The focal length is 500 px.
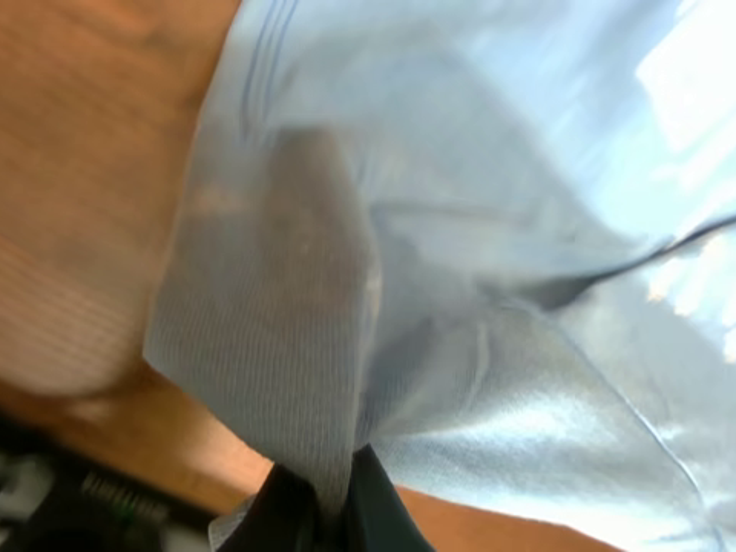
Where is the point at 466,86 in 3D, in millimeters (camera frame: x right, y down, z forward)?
(45, -87, 233)

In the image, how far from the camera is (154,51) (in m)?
0.20

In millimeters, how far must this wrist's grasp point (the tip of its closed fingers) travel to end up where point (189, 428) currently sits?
190

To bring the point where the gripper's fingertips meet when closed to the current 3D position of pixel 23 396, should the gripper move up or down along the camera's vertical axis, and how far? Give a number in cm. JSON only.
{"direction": "down", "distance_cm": 2.7}

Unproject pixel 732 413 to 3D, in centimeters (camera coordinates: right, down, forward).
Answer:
(21.1, 8.0, 30.3)

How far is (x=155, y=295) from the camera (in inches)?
9.05

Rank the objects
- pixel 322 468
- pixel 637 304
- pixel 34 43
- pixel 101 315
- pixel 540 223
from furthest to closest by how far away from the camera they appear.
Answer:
pixel 637 304
pixel 540 223
pixel 101 315
pixel 34 43
pixel 322 468

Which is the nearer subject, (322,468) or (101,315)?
(322,468)

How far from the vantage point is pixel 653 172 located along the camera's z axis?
25.6 centimetres

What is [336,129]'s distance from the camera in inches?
9.00

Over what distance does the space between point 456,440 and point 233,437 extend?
118mm

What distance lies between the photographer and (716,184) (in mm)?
262

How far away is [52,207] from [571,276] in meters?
0.26

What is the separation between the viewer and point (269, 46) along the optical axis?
21.3 cm

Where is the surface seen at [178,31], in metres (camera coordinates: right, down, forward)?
(-0.080, -0.104, 0.205)

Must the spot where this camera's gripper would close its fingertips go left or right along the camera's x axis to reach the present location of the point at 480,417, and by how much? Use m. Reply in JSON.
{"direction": "right", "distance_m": 0.066}

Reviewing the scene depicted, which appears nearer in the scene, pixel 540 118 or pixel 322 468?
pixel 322 468

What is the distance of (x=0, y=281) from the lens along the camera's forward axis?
8.70 inches

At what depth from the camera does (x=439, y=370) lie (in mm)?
256

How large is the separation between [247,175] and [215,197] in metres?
0.02

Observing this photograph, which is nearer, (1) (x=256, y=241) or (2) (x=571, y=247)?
(1) (x=256, y=241)

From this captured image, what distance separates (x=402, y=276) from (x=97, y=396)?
0.17 metres

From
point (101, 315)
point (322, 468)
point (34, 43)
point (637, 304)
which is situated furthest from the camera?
point (637, 304)

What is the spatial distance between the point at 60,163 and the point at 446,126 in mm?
176

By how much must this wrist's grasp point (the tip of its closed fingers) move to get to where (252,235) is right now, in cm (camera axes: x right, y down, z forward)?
(-4.4, -5.2, 12.7)

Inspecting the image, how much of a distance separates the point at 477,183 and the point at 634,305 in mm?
112

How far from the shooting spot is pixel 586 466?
0.29 m
